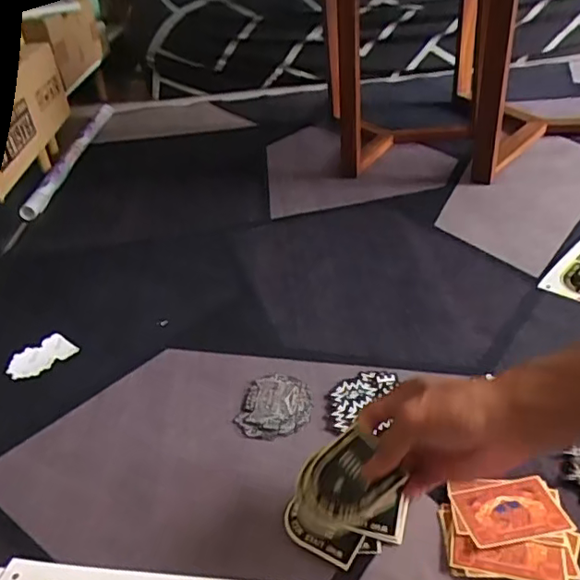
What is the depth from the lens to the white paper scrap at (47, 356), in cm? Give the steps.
Edge pixels: (7, 375), (70, 341)
Physical size parallel to the image plane ≈ 8.4 cm
Apparent size = √((70 - 7)² + (375 - 341)²) = 72 px
Focal length ≈ 570 px
Depth = focal length × physical size / apparent size = 570 × 8.4 / 72 = 66.5 cm
